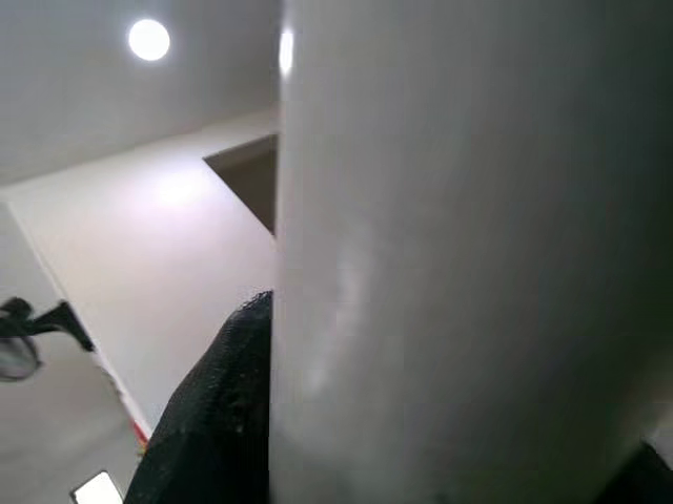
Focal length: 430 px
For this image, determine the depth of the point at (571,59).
~5.0 cm.

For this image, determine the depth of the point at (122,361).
~82.7 cm.

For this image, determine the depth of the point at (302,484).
~6.0 cm.

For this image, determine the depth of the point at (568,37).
~5.0 cm.

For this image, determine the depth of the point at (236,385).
~6.4 cm.

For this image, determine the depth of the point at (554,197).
~5.2 cm.

